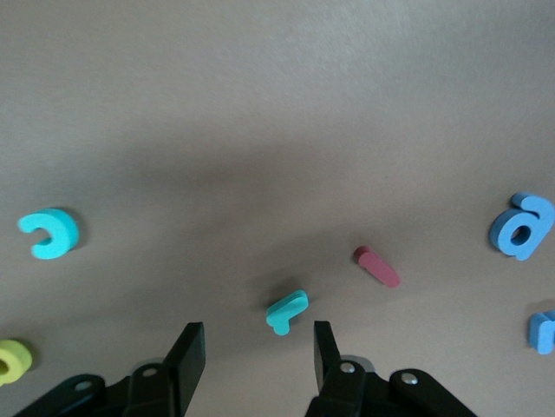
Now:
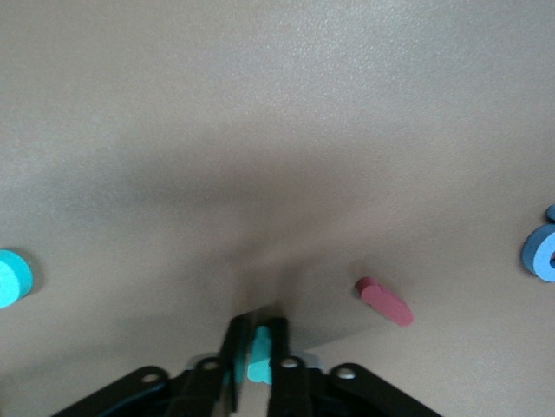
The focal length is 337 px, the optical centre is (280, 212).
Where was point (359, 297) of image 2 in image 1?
[357, 262]
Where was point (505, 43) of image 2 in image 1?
[487, 58]
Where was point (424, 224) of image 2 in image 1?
[413, 204]
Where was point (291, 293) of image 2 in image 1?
[300, 257]
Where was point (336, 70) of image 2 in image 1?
[350, 72]
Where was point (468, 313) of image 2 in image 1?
[444, 280]
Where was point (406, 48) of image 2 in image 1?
[408, 57]
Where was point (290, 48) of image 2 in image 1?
[314, 50]
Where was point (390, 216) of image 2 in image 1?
[386, 196]
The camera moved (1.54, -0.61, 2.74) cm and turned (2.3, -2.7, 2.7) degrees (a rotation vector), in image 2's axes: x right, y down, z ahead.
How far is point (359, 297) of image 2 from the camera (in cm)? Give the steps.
In image 1: (357, 262)
Lens distortion: small
With the camera's turn undone = (357, 262) rotated by (-2.3, 2.7, -2.7) degrees = (377, 272)
Shift in y = 272 - 297 = -25 px
Pixels from centre = 272 - 212 = 60 px
Depth = (focal length * move down - pixels from centre * move ahead) / shift = (337 * (-0.61) - 60 * 2.74) / (-25) = (-205.57 - 164.4) / (-25) = -369.97 / (-25) = 14.8 cm
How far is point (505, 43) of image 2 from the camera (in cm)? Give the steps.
In image 1: (487, 58)
Lens distortion: small
With the camera's turn undone = (487, 58) rotated by (-2.3, 2.7, -2.7) degrees = (498, 60)
Shift in y = 60 - 43 = 17 px
Pixels from centre = 60 - 212 = -152 px
Depth = (focal length * move down - pixels from centre * move ahead) / shift = (337 * (-0.61) - (-152) * 2.74) / 17 = (-205.57 - (-416.48)) / 17 = 210.91 / 17 = 12.4 cm
